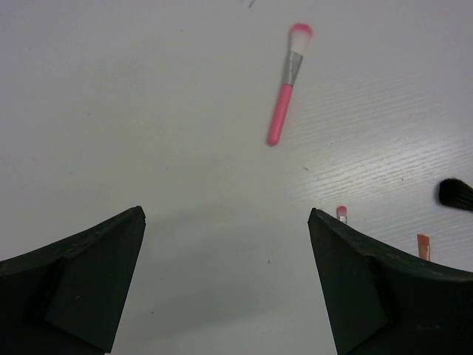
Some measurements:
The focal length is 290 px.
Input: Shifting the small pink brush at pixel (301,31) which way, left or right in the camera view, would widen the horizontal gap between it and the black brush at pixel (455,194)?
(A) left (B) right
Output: A
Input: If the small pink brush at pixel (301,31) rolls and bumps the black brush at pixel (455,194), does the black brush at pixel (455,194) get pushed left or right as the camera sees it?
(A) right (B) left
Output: A
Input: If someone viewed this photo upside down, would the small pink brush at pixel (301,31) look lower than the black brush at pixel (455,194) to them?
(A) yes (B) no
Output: A
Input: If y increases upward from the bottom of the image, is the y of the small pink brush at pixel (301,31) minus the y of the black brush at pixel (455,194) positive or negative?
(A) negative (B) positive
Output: B
